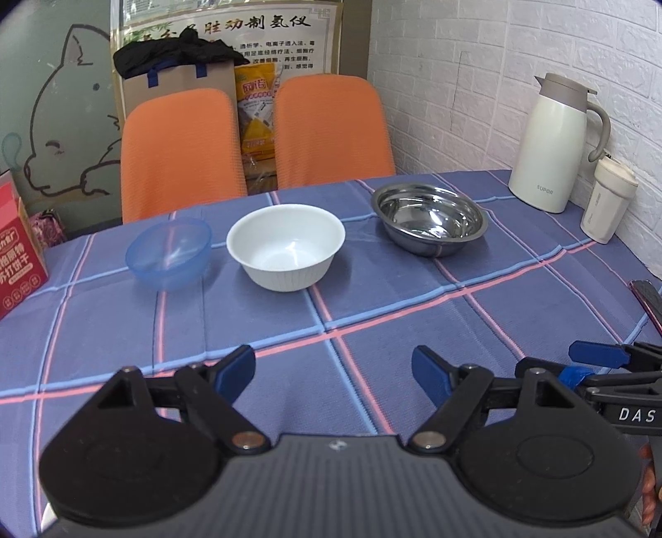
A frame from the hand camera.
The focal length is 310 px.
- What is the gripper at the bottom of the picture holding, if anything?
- Nothing, it's empty
- Say the depth of the steel bowl at pixel (429, 219). Report lengths in cm. A rough figure will do.
- 38 centimeters
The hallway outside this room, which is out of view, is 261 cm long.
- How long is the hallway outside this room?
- The hallway outside this room is 261 cm long.
- Where along the depth axis is the spot at pixel (552, 236), counting from the camera? Report lengths in cm. A rough figure will do.
- 41 centimeters
- How far does the camera sit from the blue plastic bowl at pixel (169, 253)? Report lengths in cm. A rough figure will do.
- 33 centimeters
- Give the depth of the checked tablecloth at pixel (372, 298) relative to the camera. Report lengths in cm. A rough figure will do.
- 30 centimeters
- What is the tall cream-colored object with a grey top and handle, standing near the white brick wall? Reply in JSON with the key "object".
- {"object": "insulated jug"}
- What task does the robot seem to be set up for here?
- Probably handling or arranging bowls
